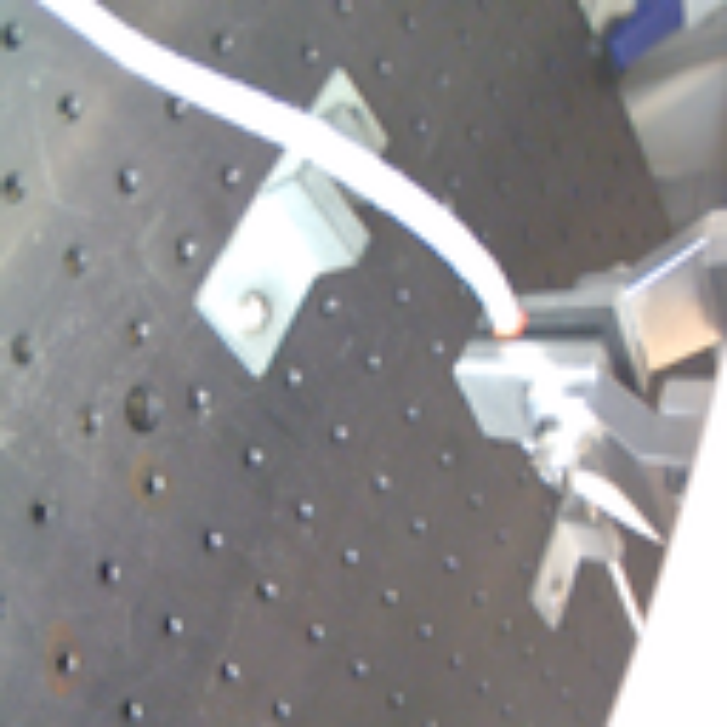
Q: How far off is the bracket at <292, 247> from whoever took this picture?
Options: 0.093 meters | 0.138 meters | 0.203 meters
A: 0.203 meters
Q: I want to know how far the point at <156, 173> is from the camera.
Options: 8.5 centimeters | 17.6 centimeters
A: 17.6 centimeters
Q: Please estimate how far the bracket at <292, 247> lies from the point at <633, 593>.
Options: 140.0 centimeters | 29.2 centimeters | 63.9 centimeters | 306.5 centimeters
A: 29.2 centimeters
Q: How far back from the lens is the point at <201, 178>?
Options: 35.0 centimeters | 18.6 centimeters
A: 18.6 centimeters
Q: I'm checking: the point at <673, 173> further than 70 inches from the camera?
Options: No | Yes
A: No
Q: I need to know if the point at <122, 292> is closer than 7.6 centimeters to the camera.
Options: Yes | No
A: No
